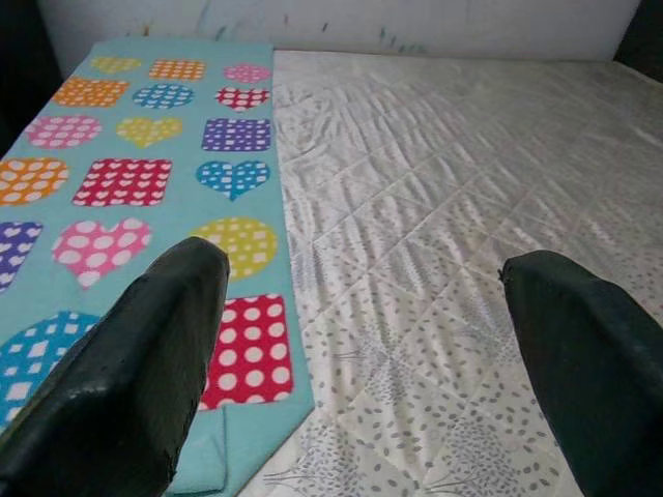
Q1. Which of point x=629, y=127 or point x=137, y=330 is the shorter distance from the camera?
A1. Point x=137, y=330 is closer.

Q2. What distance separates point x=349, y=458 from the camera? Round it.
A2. 40 cm or so.

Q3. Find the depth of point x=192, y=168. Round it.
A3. Roughly 74 cm from the viewpoint.

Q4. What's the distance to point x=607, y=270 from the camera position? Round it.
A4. Estimated at 63 cm.

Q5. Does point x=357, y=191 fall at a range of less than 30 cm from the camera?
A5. no

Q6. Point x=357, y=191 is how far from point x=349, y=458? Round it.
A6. My estimate is 44 cm.

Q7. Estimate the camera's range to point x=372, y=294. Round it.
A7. 55 cm, roughly.

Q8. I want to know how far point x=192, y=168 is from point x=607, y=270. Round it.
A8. It's about 69 cm.

